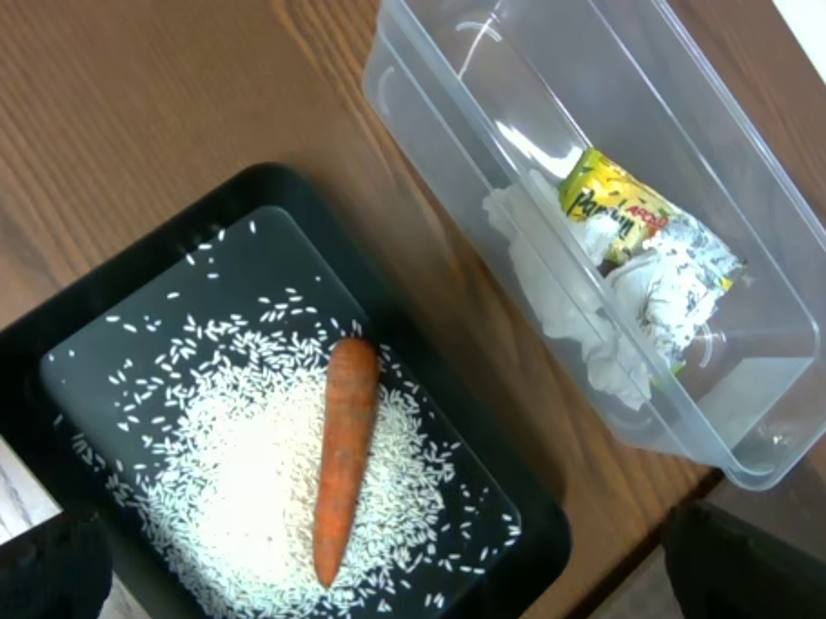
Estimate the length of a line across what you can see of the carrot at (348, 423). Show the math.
Real span ≈ 12.5 cm
Edges: (335, 577), (356, 340)
Apparent span = √((356 - 335)² + (577 - 340)²) = 238 px
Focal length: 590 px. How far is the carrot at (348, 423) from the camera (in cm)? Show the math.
Distance from the camera = focal length × real span / apparent span = 590 × 12.5 / 238 = 31.0 cm
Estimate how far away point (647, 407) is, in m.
0.311
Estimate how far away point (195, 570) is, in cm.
30.6
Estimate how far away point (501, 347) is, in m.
0.365
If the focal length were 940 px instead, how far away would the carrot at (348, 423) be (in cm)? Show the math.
Distance from the camera = focal length × real span / apparent span = 940 × 12.5 / 238 = 49.4 cm
